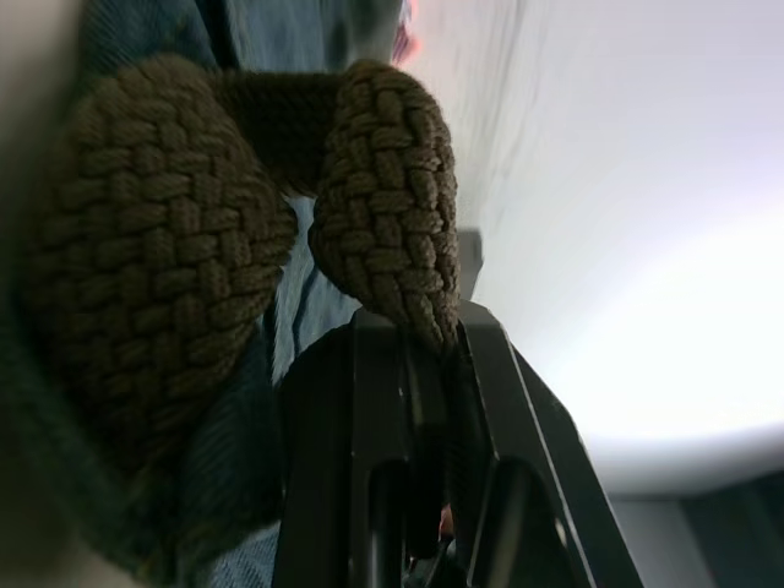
If a robot asked for the item further left, in the camera's view, chose wrongly, which did it take, the braided strap @ x=382, y=232 or the woven strap @ x=162, y=233?
the braided strap
If a push sent the braided strap @ x=382, y=232 sliding toward the woven strap @ x=162, y=233, which direction would it head from the camera's viewpoint, right or left?
left
